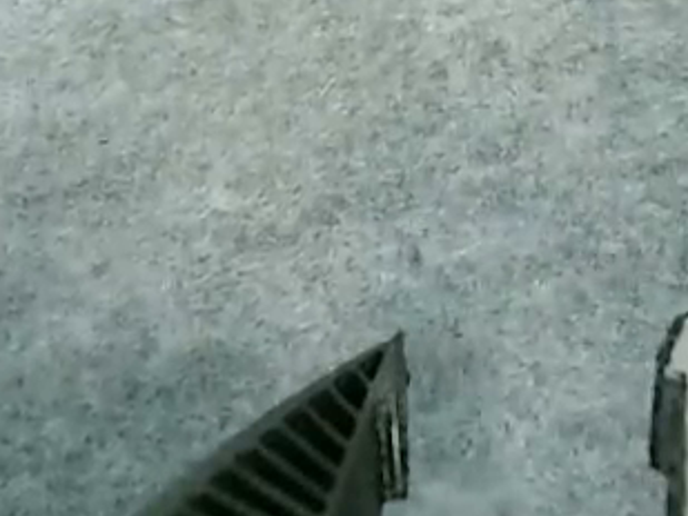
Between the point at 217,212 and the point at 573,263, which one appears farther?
the point at 217,212

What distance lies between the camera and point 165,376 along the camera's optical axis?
0.199 m

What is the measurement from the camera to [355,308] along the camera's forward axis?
19.5 cm

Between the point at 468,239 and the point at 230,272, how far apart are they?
48mm

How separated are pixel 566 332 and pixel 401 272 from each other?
0.034 m

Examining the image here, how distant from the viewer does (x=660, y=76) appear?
0.202 m

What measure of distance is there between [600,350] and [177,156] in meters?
0.101

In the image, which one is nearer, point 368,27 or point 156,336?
point 156,336

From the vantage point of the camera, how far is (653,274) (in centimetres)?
18.3

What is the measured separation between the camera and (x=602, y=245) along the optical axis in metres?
0.188

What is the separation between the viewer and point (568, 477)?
169mm

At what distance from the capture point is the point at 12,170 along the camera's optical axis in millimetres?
232

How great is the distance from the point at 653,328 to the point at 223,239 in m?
0.088

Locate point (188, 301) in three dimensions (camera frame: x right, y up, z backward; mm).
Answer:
(-31, -8, -205)

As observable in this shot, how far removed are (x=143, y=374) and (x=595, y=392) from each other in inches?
3.39

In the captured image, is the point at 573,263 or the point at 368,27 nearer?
the point at 573,263

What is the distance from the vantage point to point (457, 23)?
221 mm

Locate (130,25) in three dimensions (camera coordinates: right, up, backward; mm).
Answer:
(-50, 55, -244)

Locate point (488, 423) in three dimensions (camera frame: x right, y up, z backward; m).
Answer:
(0.026, -0.029, -0.177)

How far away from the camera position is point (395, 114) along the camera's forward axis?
0.213 m
